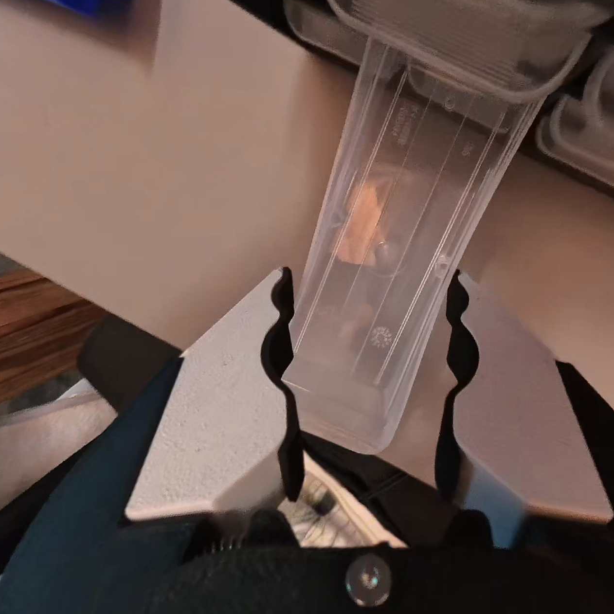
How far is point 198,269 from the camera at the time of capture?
1.012 ft

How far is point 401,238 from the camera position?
0.599 feet

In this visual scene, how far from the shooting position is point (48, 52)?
0.987 ft

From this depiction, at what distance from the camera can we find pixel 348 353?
203mm

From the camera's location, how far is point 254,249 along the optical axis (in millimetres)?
282

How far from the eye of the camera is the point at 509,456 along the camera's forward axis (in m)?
0.064

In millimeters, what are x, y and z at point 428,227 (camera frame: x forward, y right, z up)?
(176, 58, 37)

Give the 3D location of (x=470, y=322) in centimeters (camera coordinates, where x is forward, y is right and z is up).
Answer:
(9.7, 4.3, -0.4)

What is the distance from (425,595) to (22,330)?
92.3 centimetres

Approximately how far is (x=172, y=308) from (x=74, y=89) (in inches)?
6.45

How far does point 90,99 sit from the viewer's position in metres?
0.299

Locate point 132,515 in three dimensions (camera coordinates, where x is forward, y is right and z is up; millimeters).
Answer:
(66, -26, -32)

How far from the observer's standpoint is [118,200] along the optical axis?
0.318 metres

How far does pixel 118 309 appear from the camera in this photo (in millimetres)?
357
